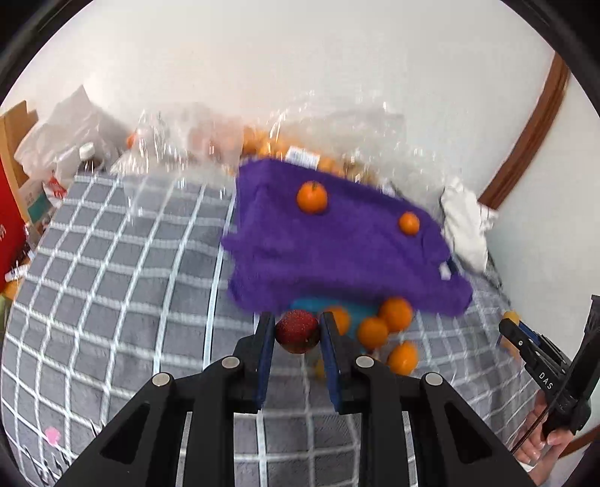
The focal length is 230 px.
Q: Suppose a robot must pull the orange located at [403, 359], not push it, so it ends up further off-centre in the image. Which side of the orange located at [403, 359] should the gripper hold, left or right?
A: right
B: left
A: A
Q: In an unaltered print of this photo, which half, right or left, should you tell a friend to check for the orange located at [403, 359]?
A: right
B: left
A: A
